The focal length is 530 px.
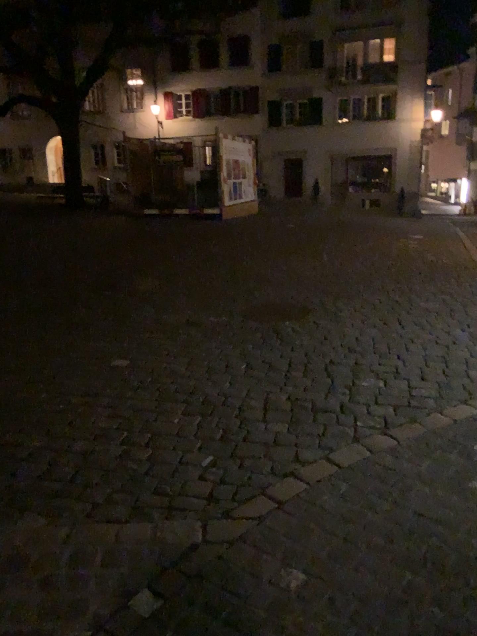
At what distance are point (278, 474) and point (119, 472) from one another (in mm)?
784

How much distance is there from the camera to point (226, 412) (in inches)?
126

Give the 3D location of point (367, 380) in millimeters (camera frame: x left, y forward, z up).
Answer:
(-864, 3488, -459)

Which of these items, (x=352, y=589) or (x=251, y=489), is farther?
(x=251, y=489)

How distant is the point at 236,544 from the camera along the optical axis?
205 cm

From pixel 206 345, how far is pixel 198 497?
6.60 feet

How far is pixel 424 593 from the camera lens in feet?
5.76

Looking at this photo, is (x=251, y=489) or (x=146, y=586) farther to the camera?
(x=251, y=489)

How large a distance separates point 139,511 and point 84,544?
28 cm

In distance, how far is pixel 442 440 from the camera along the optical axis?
8.87 ft

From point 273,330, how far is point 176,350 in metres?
0.90

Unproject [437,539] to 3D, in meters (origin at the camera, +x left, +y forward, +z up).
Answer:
(-0.76, 2.00, -0.87)

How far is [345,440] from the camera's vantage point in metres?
2.79

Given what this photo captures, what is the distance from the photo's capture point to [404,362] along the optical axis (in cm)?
372

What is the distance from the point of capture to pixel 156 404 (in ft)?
10.8

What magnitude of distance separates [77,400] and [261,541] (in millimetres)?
1778

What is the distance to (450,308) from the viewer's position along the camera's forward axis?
4.91 m

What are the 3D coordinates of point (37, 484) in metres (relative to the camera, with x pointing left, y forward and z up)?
(0.96, 2.51, -0.83)

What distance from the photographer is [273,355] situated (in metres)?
4.05

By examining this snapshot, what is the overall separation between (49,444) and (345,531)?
1661mm
